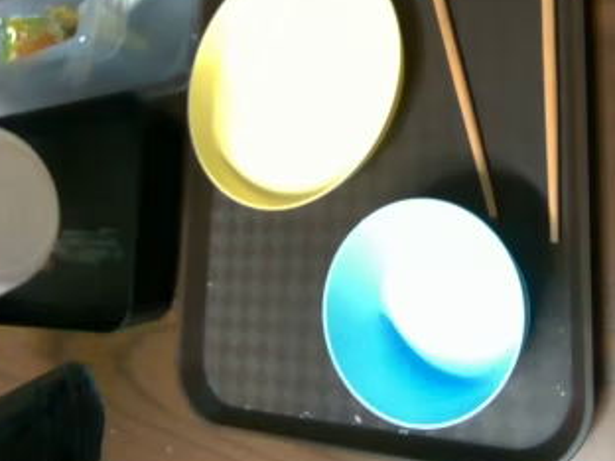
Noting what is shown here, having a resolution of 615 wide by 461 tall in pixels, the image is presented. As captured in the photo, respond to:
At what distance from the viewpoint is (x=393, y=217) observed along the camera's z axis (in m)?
0.35

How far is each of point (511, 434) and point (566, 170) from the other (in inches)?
5.83

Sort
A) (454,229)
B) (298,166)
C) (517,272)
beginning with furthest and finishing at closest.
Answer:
1. (298,166)
2. (454,229)
3. (517,272)

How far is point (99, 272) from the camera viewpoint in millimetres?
571

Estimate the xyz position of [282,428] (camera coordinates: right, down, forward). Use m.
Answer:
(-0.014, 0.129, 0.439)

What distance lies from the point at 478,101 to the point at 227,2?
0.21m

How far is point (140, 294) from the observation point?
497mm

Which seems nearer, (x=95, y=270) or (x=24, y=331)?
(x=95, y=270)

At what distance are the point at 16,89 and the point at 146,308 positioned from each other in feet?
0.74

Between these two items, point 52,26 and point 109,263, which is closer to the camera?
point 109,263

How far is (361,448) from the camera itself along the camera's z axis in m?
0.40

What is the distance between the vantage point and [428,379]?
0.37 m

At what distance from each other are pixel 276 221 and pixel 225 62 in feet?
0.43

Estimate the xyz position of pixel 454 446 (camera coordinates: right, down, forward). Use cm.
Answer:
(8.5, 12.3, 36.6)

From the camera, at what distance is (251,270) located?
0.47 metres

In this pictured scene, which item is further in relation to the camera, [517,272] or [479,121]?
[479,121]

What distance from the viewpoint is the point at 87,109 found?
552 millimetres

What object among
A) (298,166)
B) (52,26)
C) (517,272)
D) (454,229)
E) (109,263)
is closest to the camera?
(517,272)

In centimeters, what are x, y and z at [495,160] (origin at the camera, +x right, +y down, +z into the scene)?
(11.1, -4.1, 36.2)

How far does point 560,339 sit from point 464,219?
0.08 m

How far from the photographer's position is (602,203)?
325 millimetres

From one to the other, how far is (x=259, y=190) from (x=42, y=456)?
1.228ft

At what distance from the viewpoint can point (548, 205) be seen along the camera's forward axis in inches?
13.36
